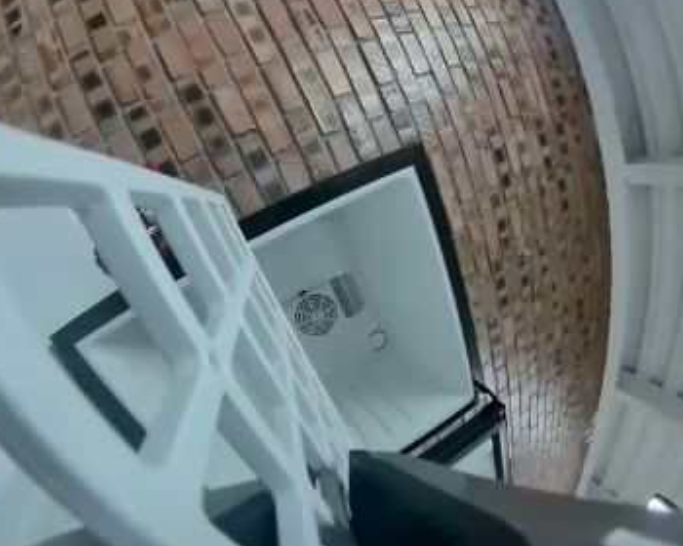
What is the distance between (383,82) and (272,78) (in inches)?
10.26

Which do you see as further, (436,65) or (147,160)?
(436,65)

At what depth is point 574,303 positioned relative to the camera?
3.606 feet

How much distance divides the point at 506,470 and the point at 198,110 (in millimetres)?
920

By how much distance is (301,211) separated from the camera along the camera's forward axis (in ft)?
0.932

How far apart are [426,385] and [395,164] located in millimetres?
367

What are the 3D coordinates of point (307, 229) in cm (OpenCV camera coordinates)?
(-5.7, -7.5, 49.7)

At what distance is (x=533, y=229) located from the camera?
91.5 centimetres

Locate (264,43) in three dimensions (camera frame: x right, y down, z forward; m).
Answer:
(-0.155, -0.498, 0.554)

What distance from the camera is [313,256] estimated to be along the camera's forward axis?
1.661 feet

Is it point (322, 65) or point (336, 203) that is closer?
point (336, 203)

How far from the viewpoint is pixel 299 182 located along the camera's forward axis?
24.69 inches

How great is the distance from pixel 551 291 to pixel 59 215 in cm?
142.5

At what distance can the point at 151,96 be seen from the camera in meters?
0.493

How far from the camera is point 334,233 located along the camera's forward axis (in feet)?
1.687

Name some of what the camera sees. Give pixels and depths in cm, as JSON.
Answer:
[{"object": "shelf", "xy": [84, 328], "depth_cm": 22.3}]

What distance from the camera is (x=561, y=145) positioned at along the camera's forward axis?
913 mm

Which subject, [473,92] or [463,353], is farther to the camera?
[473,92]
